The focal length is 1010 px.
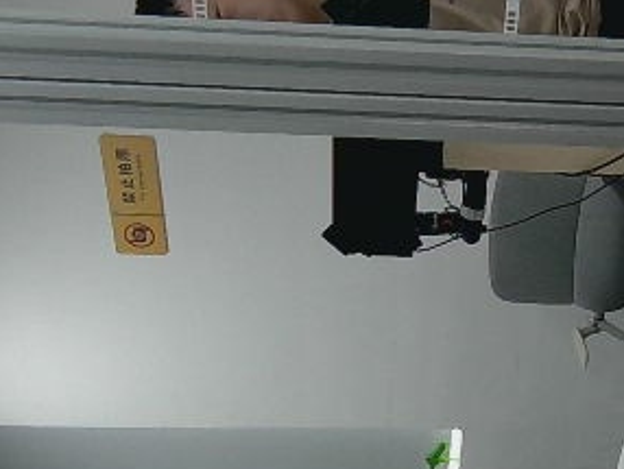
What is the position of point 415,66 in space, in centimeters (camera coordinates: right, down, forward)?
(6.1, -9.9, 60.1)

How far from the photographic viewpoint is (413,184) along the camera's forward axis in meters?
1.40

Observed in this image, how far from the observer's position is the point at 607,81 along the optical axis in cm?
59.7

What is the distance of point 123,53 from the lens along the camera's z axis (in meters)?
0.61

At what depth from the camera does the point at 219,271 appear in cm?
313.1

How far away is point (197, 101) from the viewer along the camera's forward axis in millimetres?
619

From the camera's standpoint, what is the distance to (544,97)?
23.81 inches

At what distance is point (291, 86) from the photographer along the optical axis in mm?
615

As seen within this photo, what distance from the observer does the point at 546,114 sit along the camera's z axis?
2.002 feet

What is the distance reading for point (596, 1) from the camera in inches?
64.37
